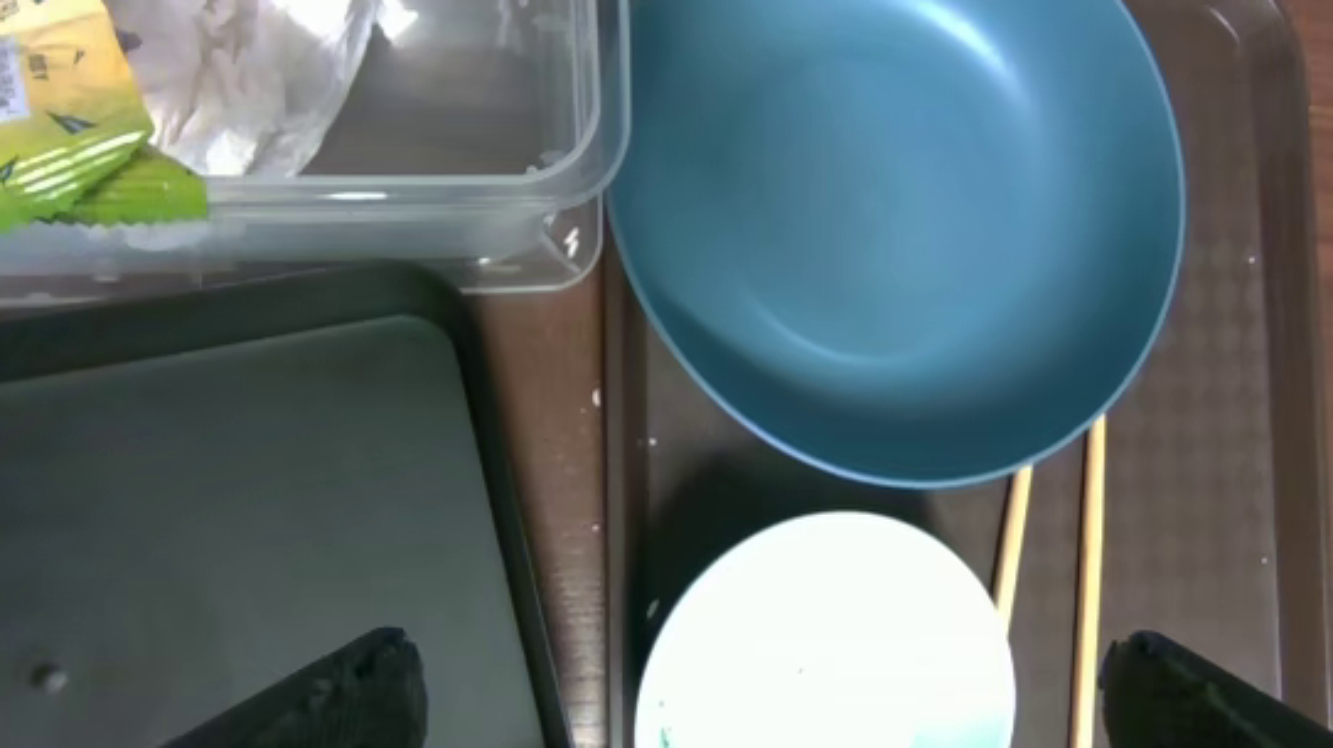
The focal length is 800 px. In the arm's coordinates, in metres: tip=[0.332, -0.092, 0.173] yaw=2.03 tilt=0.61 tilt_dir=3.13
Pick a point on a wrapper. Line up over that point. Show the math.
Wrapper: at (55, 131)
Spot straight below the gripper: (598, 535)
Offset right in the picture ≈ -0.104 m
Offset up in the picture ≈ 0.080 m
Picture right, in the arm's axes = (cos(yaw), sin(yaw)) = (cos(2.03), sin(2.03)) = (-0.443, 0.896)
Picture up, in the arm's axes = (-sin(yaw), cos(yaw)) = (-0.896, -0.443)
Move = offset right × picture right + offset up × picture up = -0.104 × (-0.443, 0.896) + 0.080 × (-0.896, -0.443) = (-0.026, -0.129) m
New position = tip + move = (0.332, -0.092) + (-0.026, -0.129) = (0.306, -0.221) m
Length of the move = √((-0.026)² + (-0.129)²) = 0.132 m
Lined up to begin with (within 0.02 m)? 0.132 ≥ 0.02, so no
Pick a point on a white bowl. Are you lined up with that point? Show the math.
White bowl: at (820, 636)
Spot straight below the gripper: (598, 535)
Offset right in the picture ≈ 0.073 m
Offset up in the picture ≈ -0.034 m
Picture right, in the arm's axes = (cos(yaw), sin(yaw)) = (cos(2.03), sin(2.03)) = (-0.443, 0.896)
Picture up, in the arm's axes = (-sin(yaw), cos(yaw)) = (-0.896, -0.443)
Move = offset right × picture right + offset up × picture up = 0.073 × (-0.443, 0.896) + (-0.034) × (-0.896, -0.443) = (-0.002, 0.080) m
New position = tip + move = (0.332, -0.092) + (-0.002, 0.080) = (0.330, -0.012) m
Length of the move = √((-0.002)² + 0.080²) = 0.080 m
Lined up (within 0.02 m)? 0.080 ≥ 0.02, so no
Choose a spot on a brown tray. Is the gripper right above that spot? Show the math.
Brown tray: at (1226, 321)
Spot straight below the gripper: (598, 535)
Offset right in the picture ≈ 0.262 m
Offset up in the picture ≈ 0.086 m
Picture right, in the arm's axes = (cos(yaw), sin(yaw)) = (cos(2.03), sin(2.03)) = (-0.443, 0.896)
Picture up, in the arm's axes = (-sin(yaw), cos(yaw)) = (-0.896, -0.443)
Move = offset right × picture right + offset up × picture up = 0.262 × (-0.443, 0.896) + 0.086 × (-0.896, -0.443) = (-0.193, 0.197) m
New position = tip + move = (0.332, -0.092) + (-0.193, 0.197) = (0.139, 0.105) m
Length of the move = √((-0.193)² + 0.197²) = 0.276 m
Lined up (within 0.02 m)? 0.276 ≥ 0.02, so no
